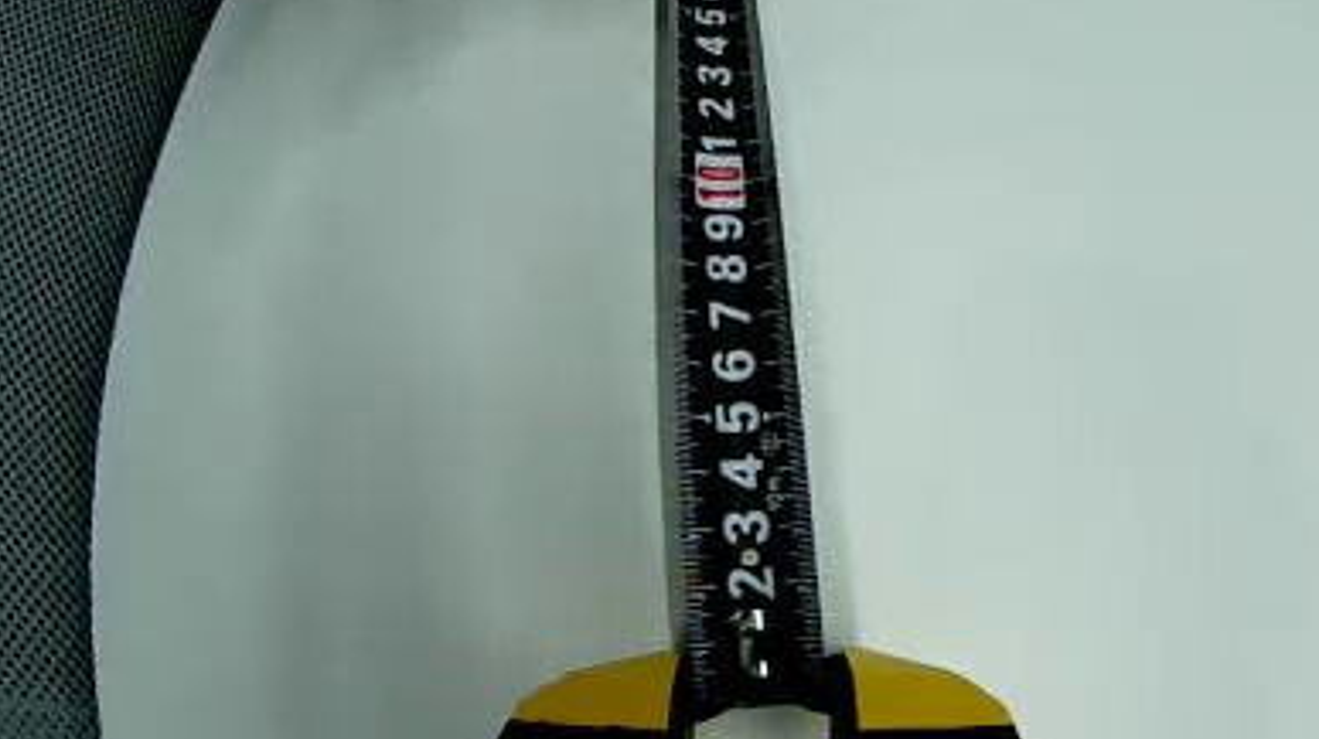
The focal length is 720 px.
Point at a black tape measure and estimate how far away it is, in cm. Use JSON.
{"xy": [737, 485], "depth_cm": 11.8}
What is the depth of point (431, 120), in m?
0.174
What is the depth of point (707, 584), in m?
0.110
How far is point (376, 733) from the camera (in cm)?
11.8
